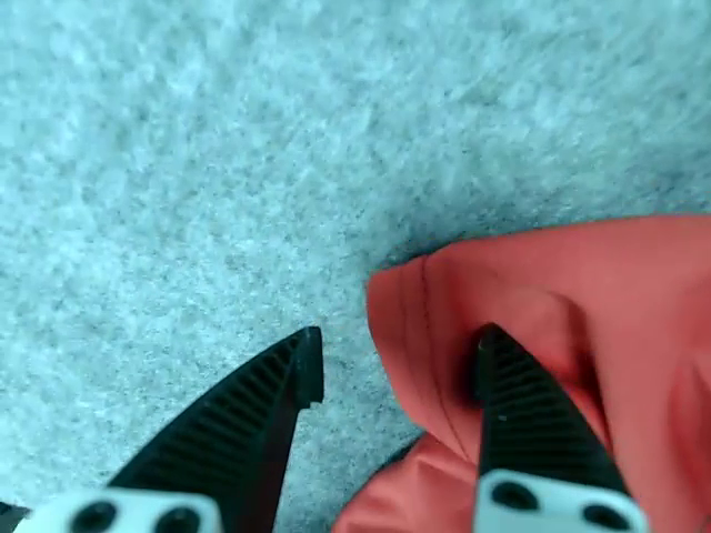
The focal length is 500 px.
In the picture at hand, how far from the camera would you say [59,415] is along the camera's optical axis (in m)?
0.178

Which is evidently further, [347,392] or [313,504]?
[313,504]

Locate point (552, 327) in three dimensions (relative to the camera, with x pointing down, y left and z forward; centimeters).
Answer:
(1.6, -5.1, 12.3)

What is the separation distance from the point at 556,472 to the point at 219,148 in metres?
0.093

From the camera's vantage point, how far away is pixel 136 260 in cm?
13.7

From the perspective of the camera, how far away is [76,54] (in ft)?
0.349

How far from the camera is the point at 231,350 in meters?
0.153

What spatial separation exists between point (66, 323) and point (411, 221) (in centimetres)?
10.8

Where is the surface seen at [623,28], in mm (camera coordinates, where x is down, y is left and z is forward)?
(-44, -54, 96)

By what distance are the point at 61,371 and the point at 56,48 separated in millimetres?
105

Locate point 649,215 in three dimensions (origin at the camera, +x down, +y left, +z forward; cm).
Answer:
(-1.0, -6.9, 11.4)

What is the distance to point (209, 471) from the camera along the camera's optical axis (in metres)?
0.084

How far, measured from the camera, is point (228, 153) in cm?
11.7

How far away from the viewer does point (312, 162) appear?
0.380 feet

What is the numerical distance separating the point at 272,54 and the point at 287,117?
0.013 m

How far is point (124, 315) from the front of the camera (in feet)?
0.486

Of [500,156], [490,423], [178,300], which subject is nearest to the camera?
[490,423]

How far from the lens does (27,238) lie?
0.135 metres

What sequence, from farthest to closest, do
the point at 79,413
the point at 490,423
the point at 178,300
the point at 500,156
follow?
the point at 79,413 > the point at 178,300 > the point at 500,156 > the point at 490,423

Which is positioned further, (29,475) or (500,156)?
(29,475)

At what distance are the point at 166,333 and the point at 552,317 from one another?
0.354 feet

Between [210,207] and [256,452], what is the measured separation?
62 millimetres

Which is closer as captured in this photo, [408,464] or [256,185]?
[256,185]
